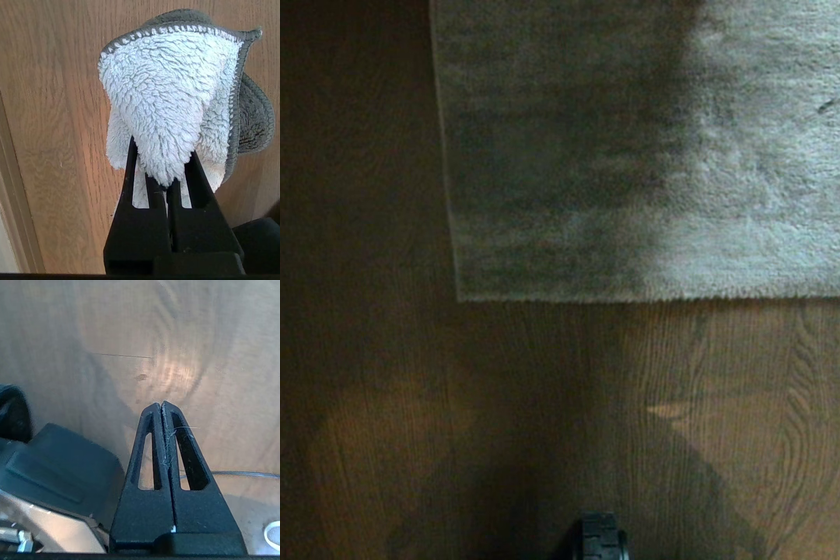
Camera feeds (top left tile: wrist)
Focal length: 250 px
<question>What's the as-the-crow-flies distance from the point at column 14, row 231 to the point at column 27, row 101, in cm? Answer in a sentence.</question>
<answer>Measured point to point, the point at column 14, row 231 and the point at column 27, row 101 are 26.9 cm apart.</answer>
<question>Guess how far the point at column 27, row 94 is from the lens. (in cm) Answer in a sentence.</question>
<answer>Along the camera's viewing axis, the point at column 27, row 94 is 45.1 cm out.</answer>
<question>How far away from the viewer does the point at column 36, row 175 sit, in cm? Answer in a sentence.</question>
<answer>In this image, the depth of the point at column 36, row 175 is roughly 52.0 cm.</answer>
